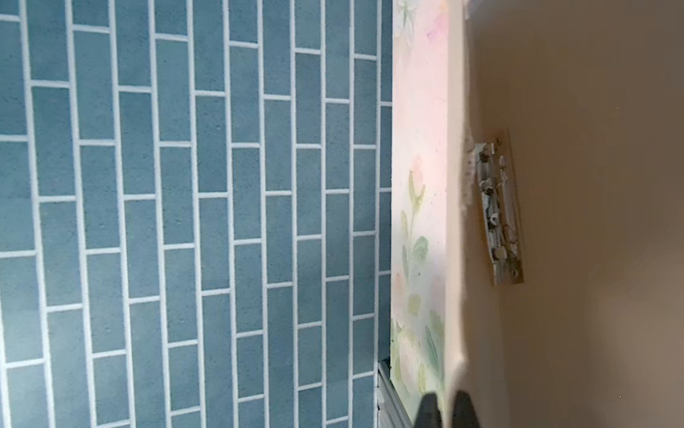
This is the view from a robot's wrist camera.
[request] From where this photo was taken, how far away is the surface at (73, 106)?
[reply] 0.567 meters
[request] From where this photo was taken, how far away is the surface at (215, 87)?
[reply] 0.585 meters
[request] From where this photo was taken, how far away is the surface at (419, 254)?
[reply] 0.476 meters
[request] From where this photo was taken, how far away is the surface at (353, 310)?
[reply] 0.668 meters
[request] From where this photo was taken, how far away is the surface at (414, 249)?
[reply] 0.489 meters
